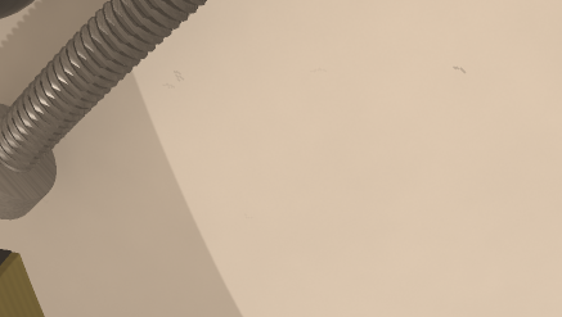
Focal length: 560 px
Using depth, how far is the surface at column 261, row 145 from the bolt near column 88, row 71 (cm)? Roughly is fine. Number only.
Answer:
6
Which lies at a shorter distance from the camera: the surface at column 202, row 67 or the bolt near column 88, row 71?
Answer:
bolt near column 88, row 71
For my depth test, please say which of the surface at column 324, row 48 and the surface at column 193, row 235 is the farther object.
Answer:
surface at column 193, row 235
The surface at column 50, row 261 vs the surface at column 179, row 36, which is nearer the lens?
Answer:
surface at column 179, row 36
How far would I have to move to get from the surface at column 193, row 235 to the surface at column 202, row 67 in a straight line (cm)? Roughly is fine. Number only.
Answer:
6
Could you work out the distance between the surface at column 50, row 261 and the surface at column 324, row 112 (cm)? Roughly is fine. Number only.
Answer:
13
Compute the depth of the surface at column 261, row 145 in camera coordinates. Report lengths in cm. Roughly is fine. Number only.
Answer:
19
